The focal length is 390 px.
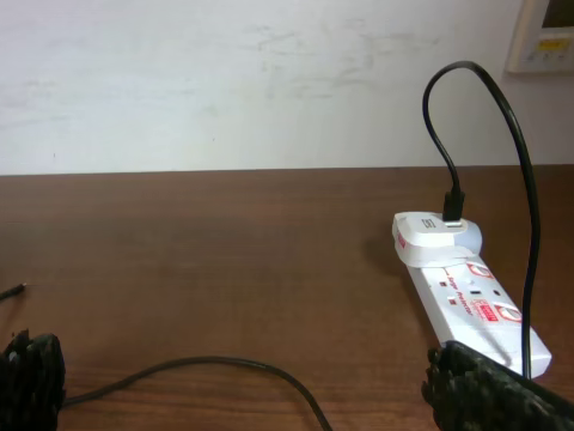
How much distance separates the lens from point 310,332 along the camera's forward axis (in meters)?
0.328

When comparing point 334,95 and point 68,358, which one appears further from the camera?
point 334,95

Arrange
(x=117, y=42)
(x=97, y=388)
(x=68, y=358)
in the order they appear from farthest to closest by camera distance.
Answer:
(x=117, y=42) → (x=68, y=358) → (x=97, y=388)

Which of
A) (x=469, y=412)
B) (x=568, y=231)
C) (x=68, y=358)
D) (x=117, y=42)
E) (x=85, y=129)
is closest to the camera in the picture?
(x=469, y=412)

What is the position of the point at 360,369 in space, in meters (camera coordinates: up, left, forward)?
(-0.116, -0.055, 0.298)

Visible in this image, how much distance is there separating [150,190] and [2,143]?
0.268 meters

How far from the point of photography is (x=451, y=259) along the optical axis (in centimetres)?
36.0

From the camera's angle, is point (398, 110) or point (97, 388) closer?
point (97, 388)

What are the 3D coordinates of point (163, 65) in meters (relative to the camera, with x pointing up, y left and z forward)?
(0.214, 0.177, 0.538)

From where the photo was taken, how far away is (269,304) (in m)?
0.356

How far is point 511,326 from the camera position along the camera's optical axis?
30.4 centimetres

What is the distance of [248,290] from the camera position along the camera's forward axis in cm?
37.4

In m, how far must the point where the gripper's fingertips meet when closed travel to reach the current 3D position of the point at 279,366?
0.218

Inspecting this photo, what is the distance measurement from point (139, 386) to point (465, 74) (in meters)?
0.562

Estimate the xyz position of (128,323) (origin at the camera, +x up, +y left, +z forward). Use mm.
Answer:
(-95, 140, 330)

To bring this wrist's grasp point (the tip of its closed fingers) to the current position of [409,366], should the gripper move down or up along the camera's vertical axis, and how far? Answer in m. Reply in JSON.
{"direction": "down", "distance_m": 0.080}

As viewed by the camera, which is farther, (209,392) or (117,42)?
(117,42)

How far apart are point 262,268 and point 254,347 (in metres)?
0.104

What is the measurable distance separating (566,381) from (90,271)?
16.65 inches

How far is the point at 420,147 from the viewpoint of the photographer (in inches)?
24.37

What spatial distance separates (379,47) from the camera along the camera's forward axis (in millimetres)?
540

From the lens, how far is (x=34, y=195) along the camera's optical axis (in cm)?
54.9

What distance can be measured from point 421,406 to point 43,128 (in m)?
0.623

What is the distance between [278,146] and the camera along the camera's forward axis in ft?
1.995

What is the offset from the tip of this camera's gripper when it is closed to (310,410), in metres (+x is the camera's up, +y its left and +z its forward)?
(-0.099, -0.024, 0.173)

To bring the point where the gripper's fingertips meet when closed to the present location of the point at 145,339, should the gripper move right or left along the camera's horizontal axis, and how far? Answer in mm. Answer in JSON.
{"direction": "left", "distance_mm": 110}

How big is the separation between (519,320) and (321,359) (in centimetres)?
15.5
